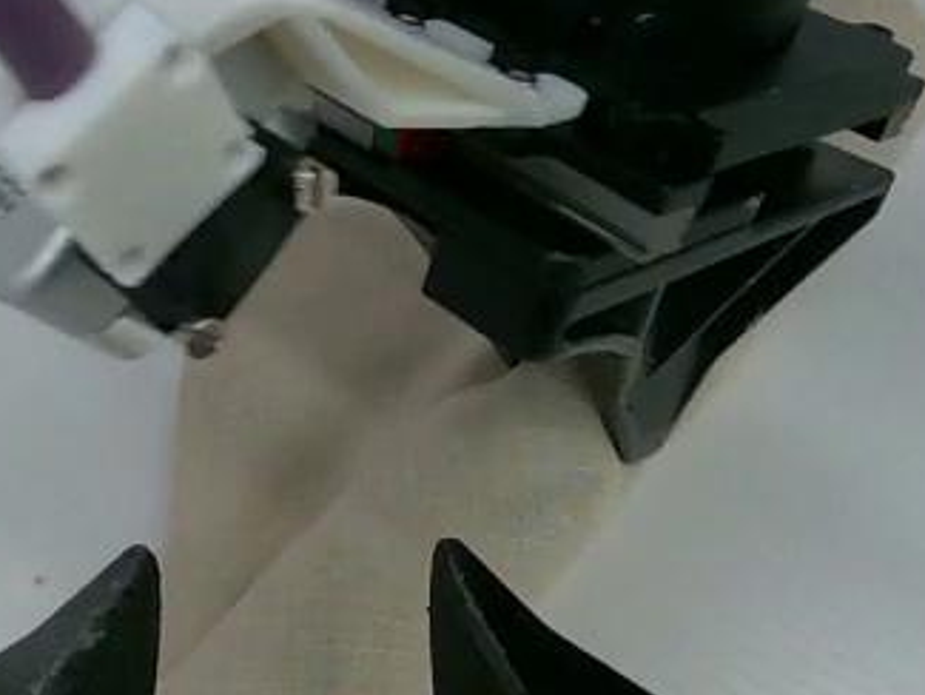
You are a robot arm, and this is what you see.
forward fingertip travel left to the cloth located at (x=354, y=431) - 9.8 centimeters
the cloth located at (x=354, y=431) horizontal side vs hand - Right
